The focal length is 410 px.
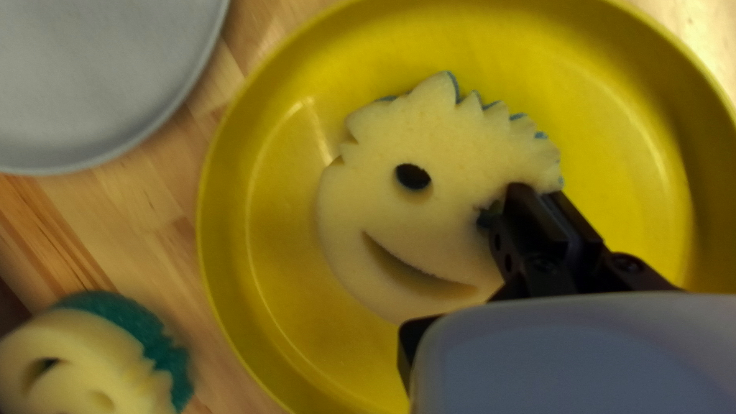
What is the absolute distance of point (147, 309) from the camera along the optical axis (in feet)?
0.83

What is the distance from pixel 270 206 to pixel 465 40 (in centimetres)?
12.1

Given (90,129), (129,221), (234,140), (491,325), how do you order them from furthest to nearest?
(129,221)
(90,129)
(234,140)
(491,325)

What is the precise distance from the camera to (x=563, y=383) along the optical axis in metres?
0.07

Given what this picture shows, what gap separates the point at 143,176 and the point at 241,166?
6.3 centimetres

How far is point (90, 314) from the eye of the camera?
231 mm

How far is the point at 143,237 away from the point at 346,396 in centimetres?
15.0

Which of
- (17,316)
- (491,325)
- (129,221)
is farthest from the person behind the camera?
(17,316)

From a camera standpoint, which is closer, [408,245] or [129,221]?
[408,245]

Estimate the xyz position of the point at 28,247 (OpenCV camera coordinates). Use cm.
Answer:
(-20.4, 1.9, 24.7)

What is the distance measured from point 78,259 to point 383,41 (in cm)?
21.8

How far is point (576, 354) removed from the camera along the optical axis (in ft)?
0.23

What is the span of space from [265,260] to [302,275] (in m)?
0.02

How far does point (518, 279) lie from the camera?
0.371 ft

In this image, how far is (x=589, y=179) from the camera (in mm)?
187

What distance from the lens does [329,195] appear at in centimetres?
17.5

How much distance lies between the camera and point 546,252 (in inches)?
4.63

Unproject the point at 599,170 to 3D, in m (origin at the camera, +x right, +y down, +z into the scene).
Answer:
(0.105, -0.021, 0.185)

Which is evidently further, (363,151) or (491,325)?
(363,151)

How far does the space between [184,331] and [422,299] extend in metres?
0.16

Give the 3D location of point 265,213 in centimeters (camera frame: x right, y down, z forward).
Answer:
(-5.3, -0.1, 21.4)

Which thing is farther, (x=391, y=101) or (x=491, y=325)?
(x=391, y=101)

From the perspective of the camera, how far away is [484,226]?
160mm
